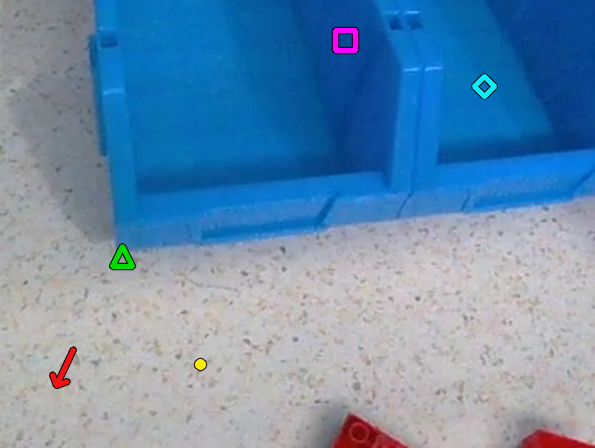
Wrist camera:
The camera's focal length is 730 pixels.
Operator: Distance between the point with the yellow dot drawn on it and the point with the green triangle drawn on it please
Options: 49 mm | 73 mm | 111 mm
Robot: 73 mm
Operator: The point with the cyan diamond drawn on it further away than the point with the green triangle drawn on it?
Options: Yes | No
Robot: Yes
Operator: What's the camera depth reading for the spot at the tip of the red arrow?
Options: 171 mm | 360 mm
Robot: 360 mm
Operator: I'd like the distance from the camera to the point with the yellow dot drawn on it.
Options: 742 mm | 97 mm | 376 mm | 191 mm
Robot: 376 mm
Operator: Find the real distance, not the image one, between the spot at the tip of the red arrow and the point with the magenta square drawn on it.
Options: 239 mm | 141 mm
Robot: 239 mm
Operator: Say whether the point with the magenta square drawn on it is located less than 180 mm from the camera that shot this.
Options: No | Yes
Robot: No
